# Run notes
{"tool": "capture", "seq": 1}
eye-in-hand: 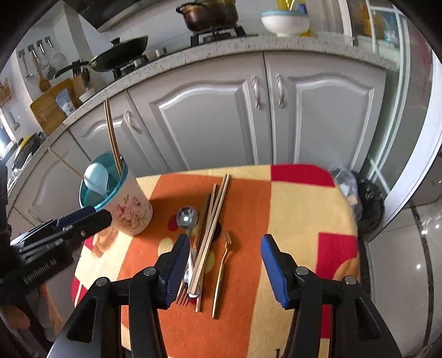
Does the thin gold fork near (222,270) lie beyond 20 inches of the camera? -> No
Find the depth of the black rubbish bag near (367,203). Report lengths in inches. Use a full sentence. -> By my estimate, the black rubbish bag near (367,203) is 19.6 inches from the camera.
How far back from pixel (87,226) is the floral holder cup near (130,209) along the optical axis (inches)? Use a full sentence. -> With pixel (87,226) set to zero depth, the floral holder cup near (130,209) sits at 5.9 inches.
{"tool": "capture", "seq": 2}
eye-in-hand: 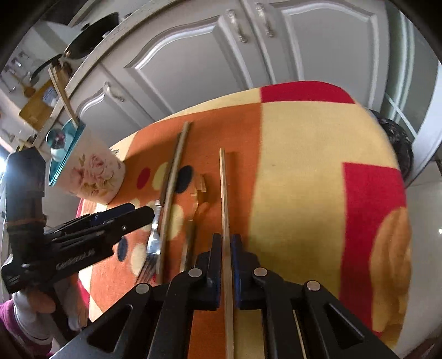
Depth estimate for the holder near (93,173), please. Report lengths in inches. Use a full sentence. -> From the viewpoint of this photo, the holder near (93,173) is 7.9 inches away.
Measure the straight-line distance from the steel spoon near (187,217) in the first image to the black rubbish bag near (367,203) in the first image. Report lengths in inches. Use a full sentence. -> The distance of the steel spoon near (187,217) in the first image from the black rubbish bag near (367,203) in the first image is about 26.6 inches.
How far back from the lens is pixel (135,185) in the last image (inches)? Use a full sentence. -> In camera coordinates, pixel (135,185) in the last image has a depth of 9.3 inches.
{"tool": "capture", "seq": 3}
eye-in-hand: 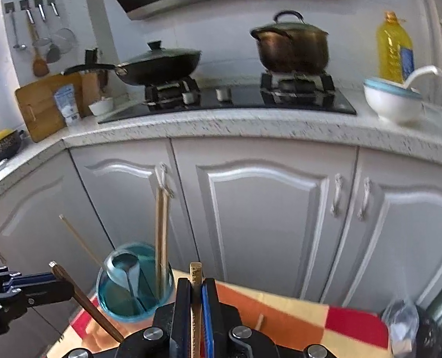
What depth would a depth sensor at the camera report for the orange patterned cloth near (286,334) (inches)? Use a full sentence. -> The orange patterned cloth near (286,334) lies at roughly 12.6 inches from the camera.
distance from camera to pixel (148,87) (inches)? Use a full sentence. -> The camera is separated from pixel (148,87) by 34.4 inches.
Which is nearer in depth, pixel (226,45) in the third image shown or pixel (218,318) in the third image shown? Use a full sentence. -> Of pixel (218,318) in the third image shown and pixel (226,45) in the third image shown, the one nearer the lens is pixel (218,318) in the third image shown.
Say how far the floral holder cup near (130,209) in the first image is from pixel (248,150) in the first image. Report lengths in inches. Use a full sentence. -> In the real scene, the floral holder cup near (130,209) in the first image and pixel (248,150) in the first image are separated by 18.6 inches, point to point.
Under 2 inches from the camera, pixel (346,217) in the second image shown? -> No
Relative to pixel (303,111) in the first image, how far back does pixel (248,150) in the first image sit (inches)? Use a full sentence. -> The difference in camera distance, pixel (248,150) in the first image minus pixel (303,111) in the first image, is 6.3 inches.
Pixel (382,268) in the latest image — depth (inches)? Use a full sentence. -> The distance from the camera to pixel (382,268) in the latest image is 21.6 inches.
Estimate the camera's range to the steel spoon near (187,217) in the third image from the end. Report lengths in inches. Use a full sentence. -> From where the picture was taken, the steel spoon near (187,217) in the third image from the end is about 11.4 inches away.
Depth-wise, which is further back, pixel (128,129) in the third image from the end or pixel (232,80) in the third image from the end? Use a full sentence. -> Comparing pixel (232,80) in the third image from the end and pixel (128,129) in the third image from the end, the more distant object is pixel (128,129) in the third image from the end.
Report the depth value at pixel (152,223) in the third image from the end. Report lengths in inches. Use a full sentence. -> The depth of pixel (152,223) in the third image from the end is 12.6 inches.
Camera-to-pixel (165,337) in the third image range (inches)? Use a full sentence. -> The distance from the camera to pixel (165,337) in the third image is 2.5 inches.
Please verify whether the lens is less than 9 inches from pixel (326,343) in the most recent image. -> No
